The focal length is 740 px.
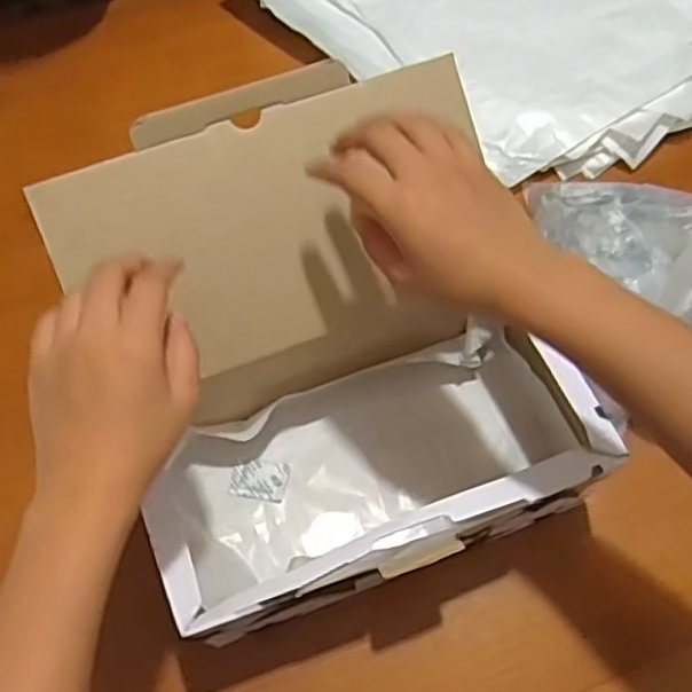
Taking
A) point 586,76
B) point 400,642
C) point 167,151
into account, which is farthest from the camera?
point 586,76

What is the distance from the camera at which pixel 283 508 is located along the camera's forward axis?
52.9cm

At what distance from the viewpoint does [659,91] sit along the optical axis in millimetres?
636

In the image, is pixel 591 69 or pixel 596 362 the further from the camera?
pixel 591 69

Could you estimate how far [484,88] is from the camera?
0.662 metres

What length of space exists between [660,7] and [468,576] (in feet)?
1.772

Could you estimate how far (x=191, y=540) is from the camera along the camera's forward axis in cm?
50.0

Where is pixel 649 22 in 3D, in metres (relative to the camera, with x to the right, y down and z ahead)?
(0.277, -0.296, 0.676)

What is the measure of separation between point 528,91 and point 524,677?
0.476 m

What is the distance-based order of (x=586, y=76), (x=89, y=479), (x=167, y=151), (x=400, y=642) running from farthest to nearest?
1. (x=586, y=76)
2. (x=400, y=642)
3. (x=167, y=151)
4. (x=89, y=479)

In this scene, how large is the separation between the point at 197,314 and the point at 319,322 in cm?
7.8

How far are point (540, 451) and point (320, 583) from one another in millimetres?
203

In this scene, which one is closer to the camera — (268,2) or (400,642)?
(400,642)

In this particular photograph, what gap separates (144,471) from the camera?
34.7 centimetres

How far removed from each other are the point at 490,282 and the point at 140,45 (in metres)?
0.517

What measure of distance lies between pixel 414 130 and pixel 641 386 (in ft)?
0.576

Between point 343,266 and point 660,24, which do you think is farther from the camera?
point 660,24

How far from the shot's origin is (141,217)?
0.455 metres

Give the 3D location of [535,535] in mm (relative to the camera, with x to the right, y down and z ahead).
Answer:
(134, 134, 523)

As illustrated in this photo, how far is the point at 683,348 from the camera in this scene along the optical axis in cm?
33.4

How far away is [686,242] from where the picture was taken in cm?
52.1

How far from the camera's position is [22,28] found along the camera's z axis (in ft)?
2.527

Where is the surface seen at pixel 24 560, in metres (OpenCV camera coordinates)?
(-0.140, 0.094, 0.322)
